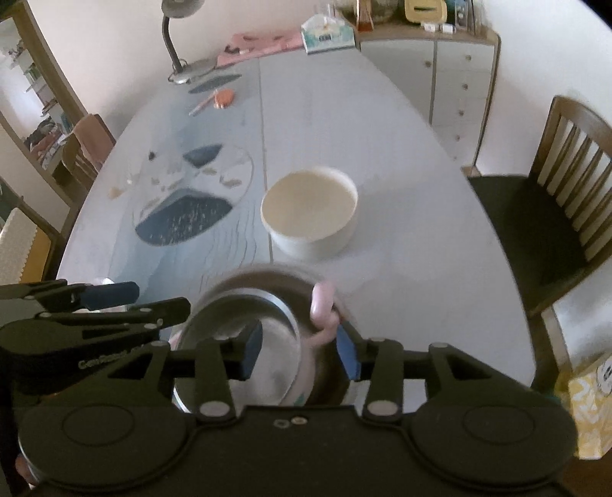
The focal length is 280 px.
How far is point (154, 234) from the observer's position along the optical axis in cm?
43.2

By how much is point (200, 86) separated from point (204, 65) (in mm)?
193

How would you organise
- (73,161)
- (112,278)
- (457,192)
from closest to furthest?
(457,192)
(112,278)
(73,161)

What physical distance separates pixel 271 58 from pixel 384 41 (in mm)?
392

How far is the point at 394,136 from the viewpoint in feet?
1.46

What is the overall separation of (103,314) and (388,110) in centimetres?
56.3

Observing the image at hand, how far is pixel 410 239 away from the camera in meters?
0.33

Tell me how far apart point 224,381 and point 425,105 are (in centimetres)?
122.1

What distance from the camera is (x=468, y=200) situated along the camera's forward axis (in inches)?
13.62

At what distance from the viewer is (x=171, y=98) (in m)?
0.78

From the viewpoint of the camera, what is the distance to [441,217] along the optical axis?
1.120 ft

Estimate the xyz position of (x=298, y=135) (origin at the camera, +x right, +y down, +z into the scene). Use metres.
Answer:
(-0.003, -0.229, 0.492)

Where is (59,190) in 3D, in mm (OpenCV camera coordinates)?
(-2051, -590, 1726)

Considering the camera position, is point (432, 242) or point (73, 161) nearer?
point (432, 242)

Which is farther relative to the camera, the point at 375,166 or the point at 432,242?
the point at 375,166

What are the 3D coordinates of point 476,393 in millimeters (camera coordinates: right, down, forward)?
(44, 33, 55)

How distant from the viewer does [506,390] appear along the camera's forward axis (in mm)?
53

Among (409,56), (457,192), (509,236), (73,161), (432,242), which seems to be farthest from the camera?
(73,161)

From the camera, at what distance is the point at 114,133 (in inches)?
46.67

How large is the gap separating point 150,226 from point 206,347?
0.43 meters

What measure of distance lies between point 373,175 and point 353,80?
362 millimetres

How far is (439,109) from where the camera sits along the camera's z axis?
3.175ft

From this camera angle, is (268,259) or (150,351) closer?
(150,351)
